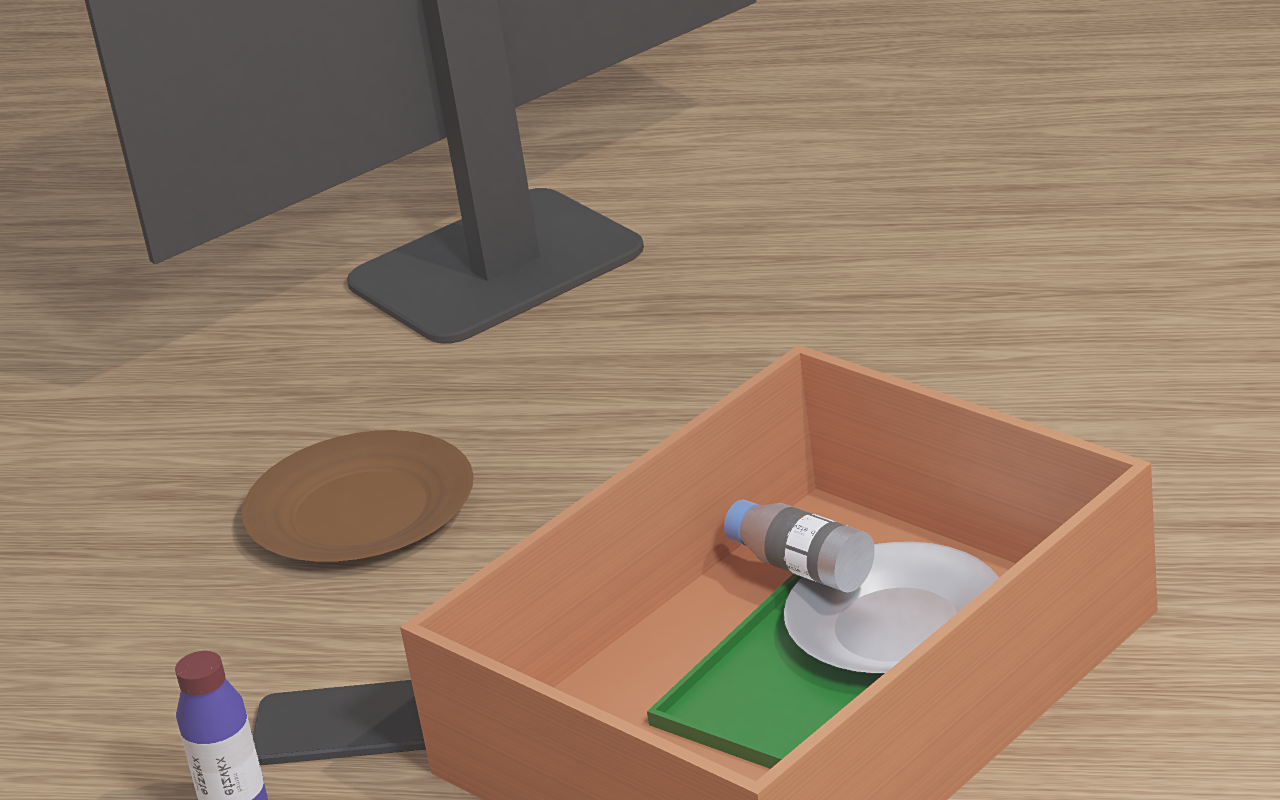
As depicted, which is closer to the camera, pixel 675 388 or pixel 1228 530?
pixel 1228 530

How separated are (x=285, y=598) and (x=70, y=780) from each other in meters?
0.227

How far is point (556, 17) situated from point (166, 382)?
446 mm

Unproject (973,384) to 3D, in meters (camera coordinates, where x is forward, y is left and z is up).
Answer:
(2.221, -0.257, 0.012)

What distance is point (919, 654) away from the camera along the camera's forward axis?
174.1 cm

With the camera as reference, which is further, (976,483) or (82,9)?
(82,9)

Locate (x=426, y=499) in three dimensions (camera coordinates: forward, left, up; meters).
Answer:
(2.175, 0.161, -0.075)

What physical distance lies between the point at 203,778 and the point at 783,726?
0.377 meters

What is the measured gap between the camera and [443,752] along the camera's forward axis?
1874 mm

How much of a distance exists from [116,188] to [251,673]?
2.709 ft

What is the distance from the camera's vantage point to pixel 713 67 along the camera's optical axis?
2770 mm

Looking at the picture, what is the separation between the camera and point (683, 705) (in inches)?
75.42

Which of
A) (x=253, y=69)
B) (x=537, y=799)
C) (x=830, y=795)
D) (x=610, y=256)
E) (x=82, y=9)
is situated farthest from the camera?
(x=82, y=9)

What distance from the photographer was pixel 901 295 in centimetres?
235.2

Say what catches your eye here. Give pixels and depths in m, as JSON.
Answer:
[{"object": "monitor", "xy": [360, 104], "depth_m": 2.333}, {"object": "phone", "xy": [337, 723], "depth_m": 1.945}]

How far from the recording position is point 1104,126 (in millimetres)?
2559

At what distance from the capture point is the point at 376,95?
233.9 centimetres

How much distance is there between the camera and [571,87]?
2773 millimetres
